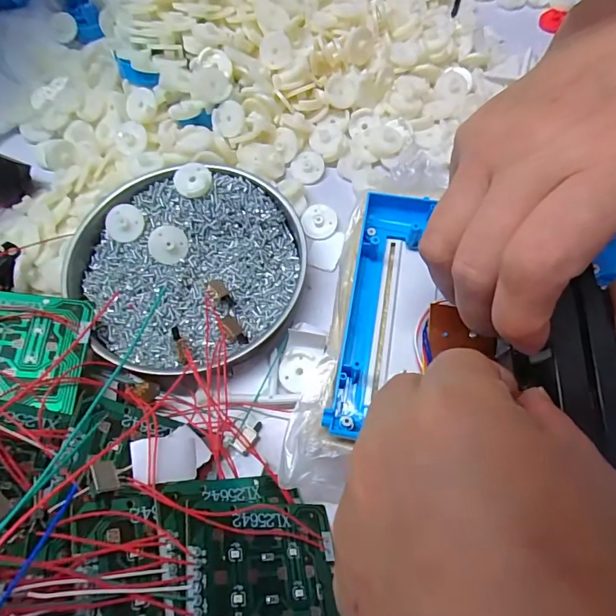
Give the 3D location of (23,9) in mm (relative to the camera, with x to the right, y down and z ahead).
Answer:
(-237, -248, 364)

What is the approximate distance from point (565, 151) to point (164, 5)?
307 mm

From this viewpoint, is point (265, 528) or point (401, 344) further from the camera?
point (401, 344)

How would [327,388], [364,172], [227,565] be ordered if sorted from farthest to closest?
[364,172], [327,388], [227,565]

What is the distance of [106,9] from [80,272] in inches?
8.91

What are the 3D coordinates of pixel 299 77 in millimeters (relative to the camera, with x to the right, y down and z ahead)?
(-6, -159, 300)

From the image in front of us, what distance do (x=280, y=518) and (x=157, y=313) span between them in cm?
13.3

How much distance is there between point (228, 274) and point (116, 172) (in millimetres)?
107

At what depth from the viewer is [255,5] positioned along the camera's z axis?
31.2 cm

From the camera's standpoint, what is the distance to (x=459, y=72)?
12.59 inches

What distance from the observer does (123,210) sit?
0.27 m

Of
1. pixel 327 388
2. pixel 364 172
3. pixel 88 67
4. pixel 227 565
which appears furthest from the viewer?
pixel 88 67

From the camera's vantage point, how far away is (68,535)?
0.15m

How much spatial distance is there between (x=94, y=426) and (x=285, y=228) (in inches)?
5.98

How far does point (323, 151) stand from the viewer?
30.0 centimetres

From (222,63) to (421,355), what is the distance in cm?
23.5

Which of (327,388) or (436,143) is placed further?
(436,143)

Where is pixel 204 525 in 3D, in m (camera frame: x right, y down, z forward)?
(-0.041, 0.087, 0.175)

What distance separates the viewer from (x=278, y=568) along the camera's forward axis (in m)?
0.18

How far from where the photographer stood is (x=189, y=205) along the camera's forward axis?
0.894ft

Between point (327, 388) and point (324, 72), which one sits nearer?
point (327, 388)

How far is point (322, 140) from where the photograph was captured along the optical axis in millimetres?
300

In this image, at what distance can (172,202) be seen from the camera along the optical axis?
275 mm
